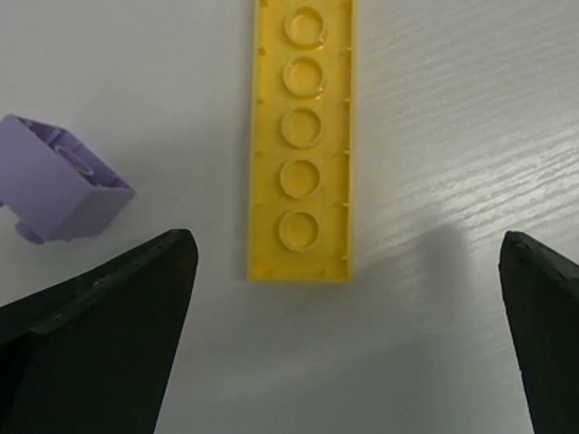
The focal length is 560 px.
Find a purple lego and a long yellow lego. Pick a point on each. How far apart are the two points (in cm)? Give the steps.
Purple lego: pixel (33, 166), depth ≈ 14.8 cm
Long yellow lego: pixel (300, 241), depth ≈ 17.3 cm
Offset in the image plane ≈ 7.2 cm
Depth offset = 17.3 - 14.8 = 2.5 cm
Distance = sqrt(offset in the image plane^2 + depth offset^2) = sqrt(7.2^2 + 2.5^2) = 7.6 cm
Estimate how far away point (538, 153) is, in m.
0.184
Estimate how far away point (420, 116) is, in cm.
18.3
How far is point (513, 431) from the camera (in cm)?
17.8
